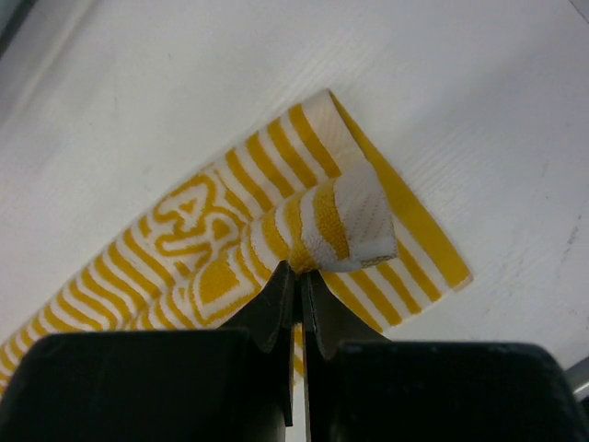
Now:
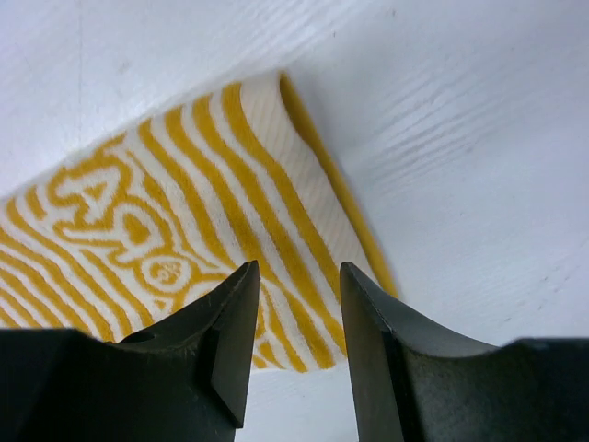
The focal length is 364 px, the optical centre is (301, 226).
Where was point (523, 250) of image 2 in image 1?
[470, 242]
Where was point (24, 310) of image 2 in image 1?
hidden
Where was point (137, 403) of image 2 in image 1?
on the gripper
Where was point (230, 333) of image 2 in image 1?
on the gripper
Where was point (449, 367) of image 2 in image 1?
on the gripper
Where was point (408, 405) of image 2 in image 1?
on the gripper
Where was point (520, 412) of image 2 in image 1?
on the gripper
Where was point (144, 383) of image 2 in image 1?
on the gripper
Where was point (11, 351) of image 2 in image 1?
on the gripper
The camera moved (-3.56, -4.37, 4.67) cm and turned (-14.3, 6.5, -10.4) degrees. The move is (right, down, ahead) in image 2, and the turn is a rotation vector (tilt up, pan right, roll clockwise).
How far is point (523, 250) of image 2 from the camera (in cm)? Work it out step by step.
Match in image 1: (470, 242)
Lens distortion: small
With the camera's turn undone = (470, 242) rotated by (14.3, -6.5, 10.4) degrees = (426, 178)
Parallax in x = 426 - 523 = -97 px
Pixels from centre = 426 - 301 = 125 px
Depth = (focal length * move right - pixels from centre * move ahead) / parallax = (364 * (-3.56) - 125 * 4.67) / (-97) = (-1295.84 - 583.75) / (-97) = -1879.59 / (-97) = 19.4 cm
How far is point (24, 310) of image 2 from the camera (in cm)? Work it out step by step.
Match in image 1: hidden, so can't triangulate
Depth by eye: about 24.3 cm
